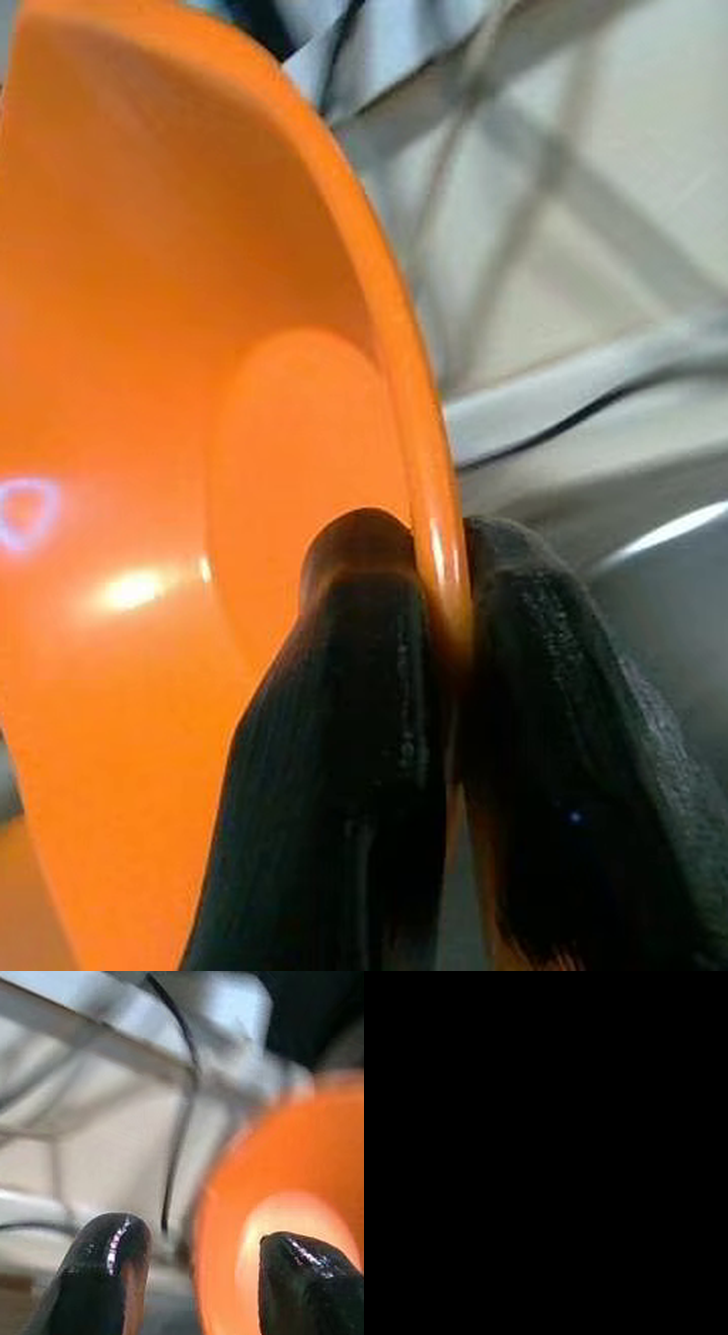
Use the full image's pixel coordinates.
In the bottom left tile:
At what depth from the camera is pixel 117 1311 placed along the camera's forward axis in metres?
0.07

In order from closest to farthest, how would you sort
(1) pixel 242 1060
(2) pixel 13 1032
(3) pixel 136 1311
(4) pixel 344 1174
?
(3) pixel 136 1311 → (4) pixel 344 1174 → (2) pixel 13 1032 → (1) pixel 242 1060

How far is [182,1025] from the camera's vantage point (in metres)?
0.49

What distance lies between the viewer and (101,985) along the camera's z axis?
45.2cm

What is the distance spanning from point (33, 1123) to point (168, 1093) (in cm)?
13.4

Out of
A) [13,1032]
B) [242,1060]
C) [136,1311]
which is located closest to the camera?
[136,1311]

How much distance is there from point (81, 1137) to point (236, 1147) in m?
0.32

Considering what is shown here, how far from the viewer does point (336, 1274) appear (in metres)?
0.08

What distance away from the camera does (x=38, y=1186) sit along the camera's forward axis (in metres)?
0.53

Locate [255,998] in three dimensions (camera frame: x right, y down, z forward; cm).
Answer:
(6.1, -13.0, 50.4)

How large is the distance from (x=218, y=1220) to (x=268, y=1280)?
0.12 m

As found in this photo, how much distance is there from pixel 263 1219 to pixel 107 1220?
0.501ft

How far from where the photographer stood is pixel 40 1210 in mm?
526

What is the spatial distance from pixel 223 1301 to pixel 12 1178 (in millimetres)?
342

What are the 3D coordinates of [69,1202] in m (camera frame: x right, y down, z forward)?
(-0.111, 0.049, 0.549)

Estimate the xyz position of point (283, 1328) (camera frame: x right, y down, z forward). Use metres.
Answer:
(0.015, 0.027, 0.085)

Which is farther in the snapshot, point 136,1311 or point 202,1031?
point 202,1031

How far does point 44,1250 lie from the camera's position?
19.58 inches

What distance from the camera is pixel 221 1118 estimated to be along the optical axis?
598 millimetres

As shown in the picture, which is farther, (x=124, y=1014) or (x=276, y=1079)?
(x=276, y=1079)

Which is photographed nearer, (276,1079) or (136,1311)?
(136,1311)

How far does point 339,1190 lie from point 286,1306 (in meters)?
0.19

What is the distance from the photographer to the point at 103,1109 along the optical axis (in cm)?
52.4
